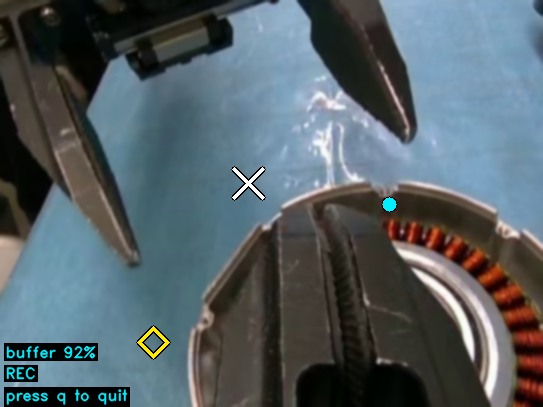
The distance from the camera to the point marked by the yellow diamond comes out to 168 millimetres.
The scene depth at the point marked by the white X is 208 millimetres.
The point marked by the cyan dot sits 148 millimetres from the camera.
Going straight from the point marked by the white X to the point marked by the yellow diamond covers 75 millimetres.
